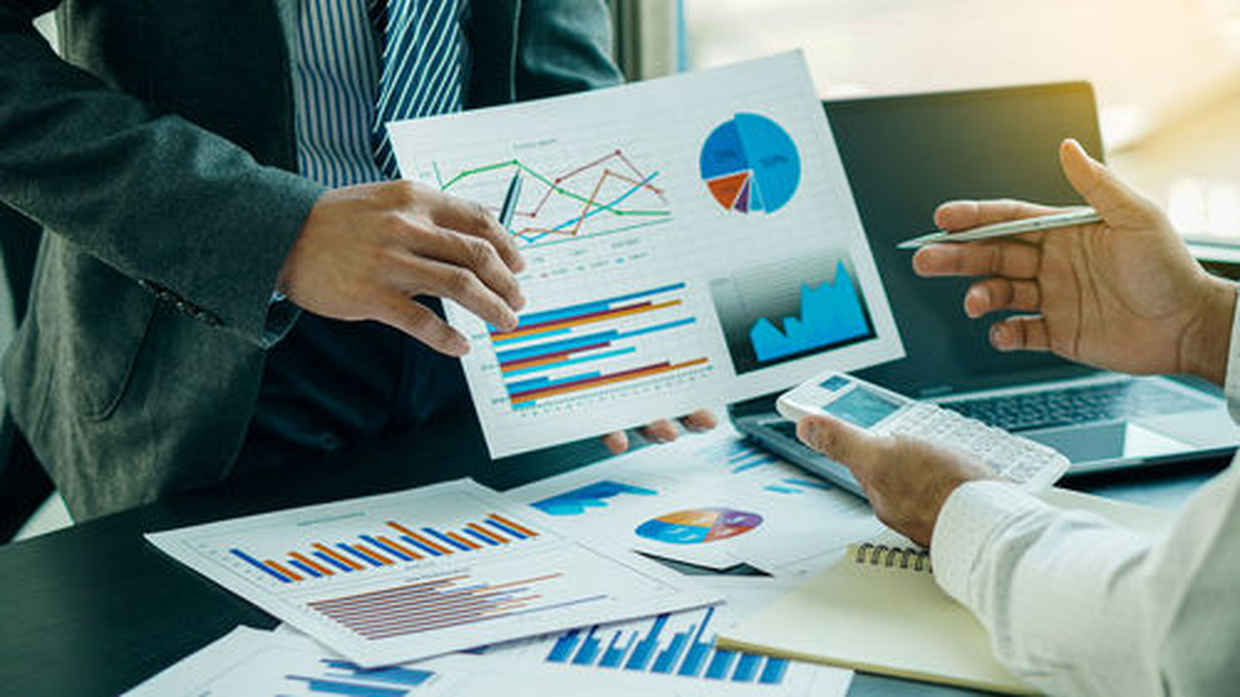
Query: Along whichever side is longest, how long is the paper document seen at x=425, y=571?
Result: The true length of the paper document seen at x=425, y=571, not its pixel size, is 28 cm.
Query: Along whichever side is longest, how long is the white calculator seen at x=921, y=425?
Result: The true length of the white calculator seen at x=921, y=425, not its pixel size, is 16 cm.
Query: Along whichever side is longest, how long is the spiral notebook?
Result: The true length of the spiral notebook, not its pixel size, is 21 cm.
